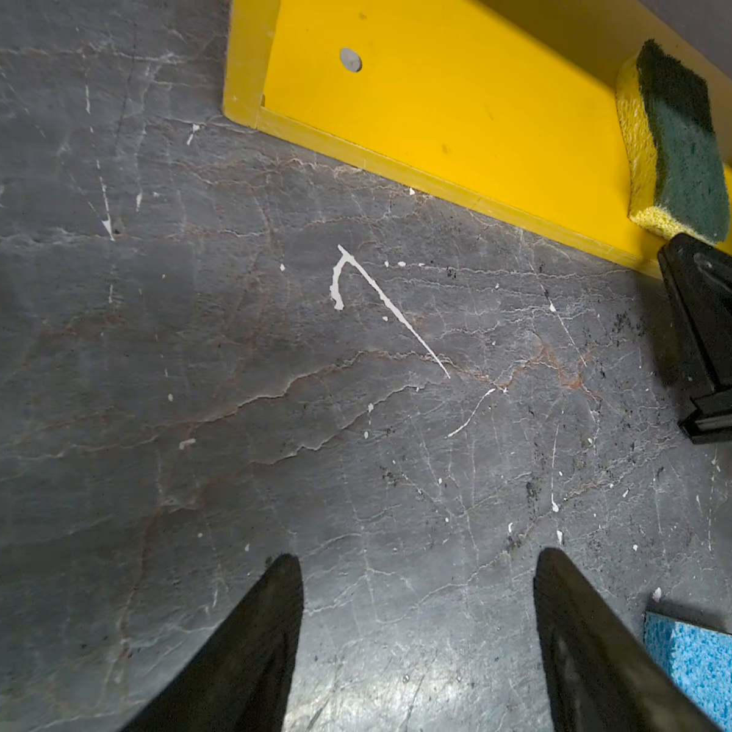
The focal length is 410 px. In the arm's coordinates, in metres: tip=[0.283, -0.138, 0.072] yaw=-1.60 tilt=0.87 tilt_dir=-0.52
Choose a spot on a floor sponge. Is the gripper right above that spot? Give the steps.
Floor sponge: pixel (705, 672)
Going straight down, the gripper lands at: (339, 544)
Gap right in the image ~ 0.185 m
Gap up in the image ~ -0.068 m
Image right, in the arm's axes = (cos(yaw), sin(yaw)) = (cos(-1.60), sin(-1.60)) = (-0.029, -1.000)
Image up, in the arm's axes = (-sin(yaw), cos(yaw)) = (1.000, -0.029)
Move = gap right * image right + gap up * image up = 0.185 * (-0.029, -1.000) + (-0.068) * (1.000, -0.029) = (-0.073, -0.183) m
New position = tip + move = (0.283, -0.138) + (-0.073, -0.183) = (0.210, -0.321) m
Length of the move = sqrt((-0.073)**2 + (-0.183)**2) = 0.197 m
Lined up (within 0.02 m)? 0.197 >= 0.02, so no
